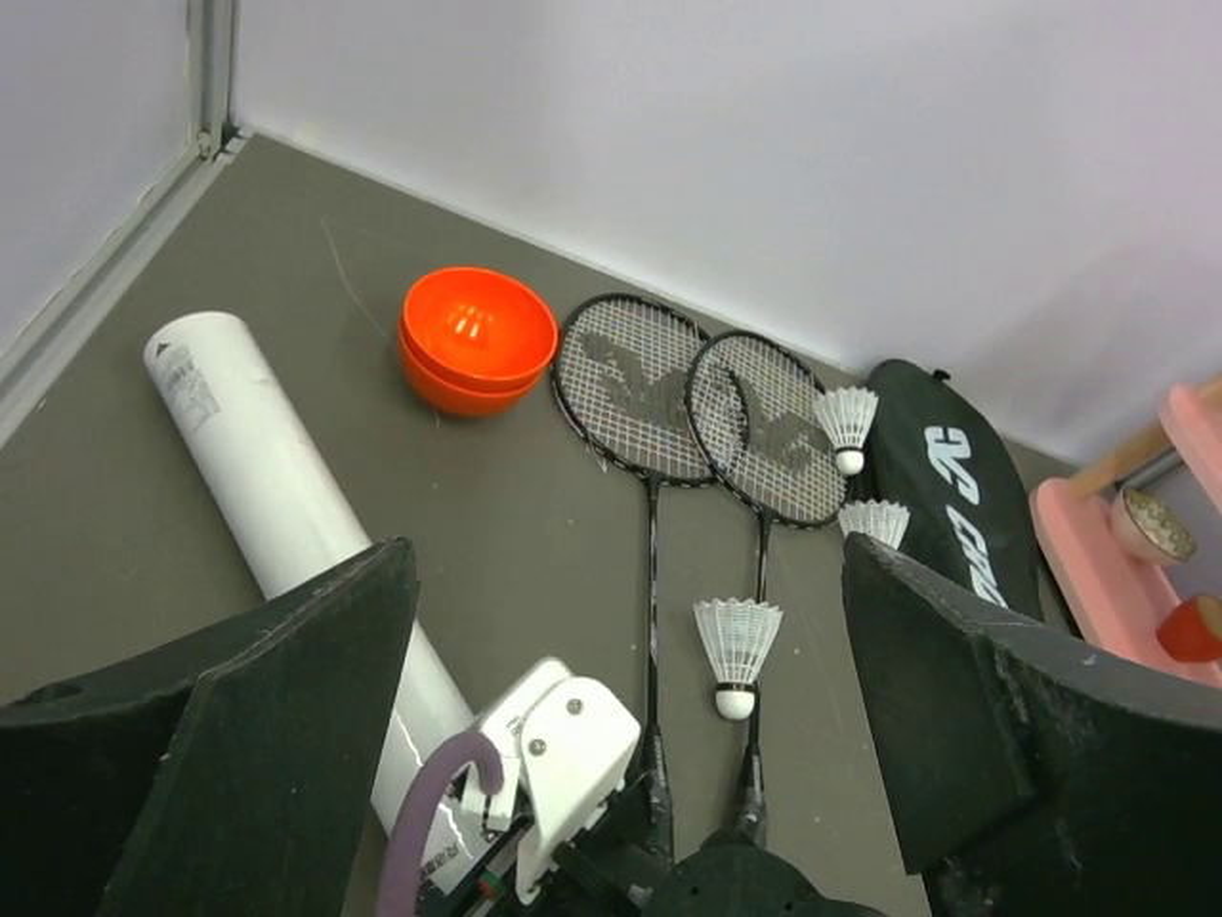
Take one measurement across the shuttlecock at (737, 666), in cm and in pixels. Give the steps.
Real size ≈ 8.0 cm
Opposite edges: (737, 600), (737, 719)
Size in the image = 719 − 600 = 119 px
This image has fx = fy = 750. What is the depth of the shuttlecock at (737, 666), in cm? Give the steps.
Distance from the camera = focal length × real size ÷ size in the image = 750 × 8.0 ÷ 119 = 50.4 cm
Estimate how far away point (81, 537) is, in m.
0.419
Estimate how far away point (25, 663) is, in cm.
37.3
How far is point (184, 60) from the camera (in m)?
0.635
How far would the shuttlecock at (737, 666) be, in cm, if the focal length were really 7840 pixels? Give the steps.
Distance from the camera = focal length × real size ÷ size in the image = 7840 × 8.0 ÷ 119 = 527.1 cm
